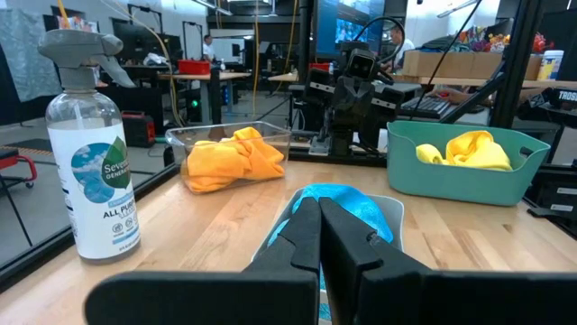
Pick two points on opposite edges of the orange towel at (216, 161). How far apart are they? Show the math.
Real size ≈ 19.5 cm
Endpoints: (182, 169), (275, 149)
Size in the image = √((275 − 182)² + (169 − 149)²) = 95 px
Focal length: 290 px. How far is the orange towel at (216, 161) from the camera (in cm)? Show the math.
Distance from the camera = focal length × real size / size in the image = 290 × 19.5 / 95 = 59.5 cm
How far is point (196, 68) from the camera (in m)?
4.577
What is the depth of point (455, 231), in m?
0.459
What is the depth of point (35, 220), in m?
2.029
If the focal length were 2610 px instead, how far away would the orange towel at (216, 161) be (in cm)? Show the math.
Distance from the camera = focal length × real size / size in the image = 2610 × 19.5 / 95 = 535.7 cm
